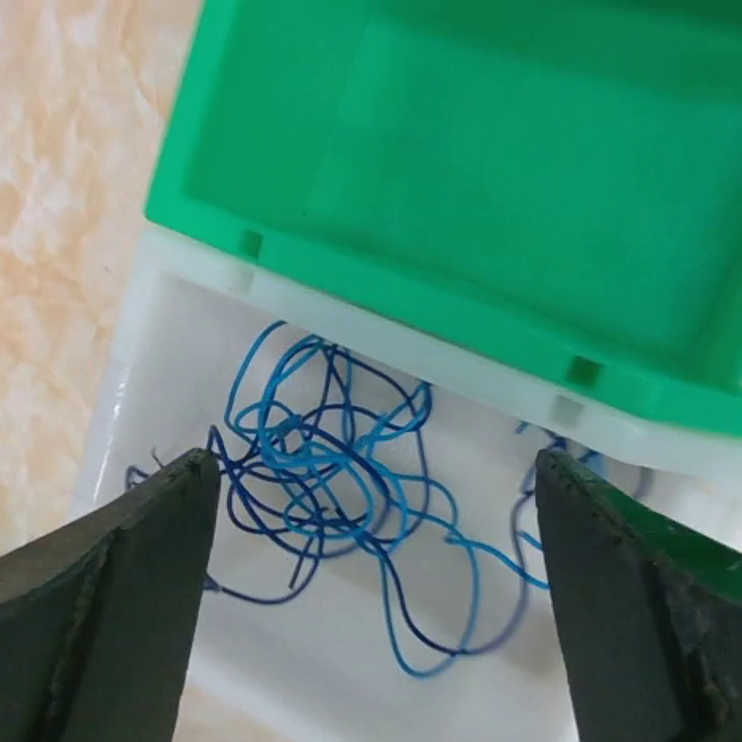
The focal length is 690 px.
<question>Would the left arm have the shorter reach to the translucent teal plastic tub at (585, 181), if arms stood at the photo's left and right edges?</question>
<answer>No</answer>
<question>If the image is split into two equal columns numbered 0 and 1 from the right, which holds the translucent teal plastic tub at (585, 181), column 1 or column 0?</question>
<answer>Column 0</answer>
